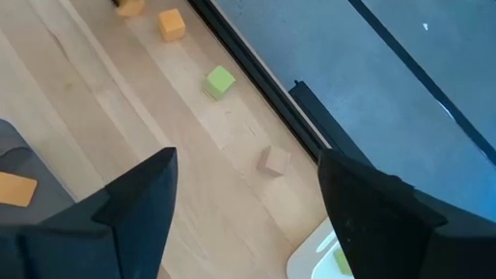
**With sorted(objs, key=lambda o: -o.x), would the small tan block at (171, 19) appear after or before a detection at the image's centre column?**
after

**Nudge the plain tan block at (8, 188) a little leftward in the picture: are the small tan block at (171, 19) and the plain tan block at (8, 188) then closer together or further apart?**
further apart

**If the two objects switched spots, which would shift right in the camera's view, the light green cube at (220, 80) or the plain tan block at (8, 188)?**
the plain tan block

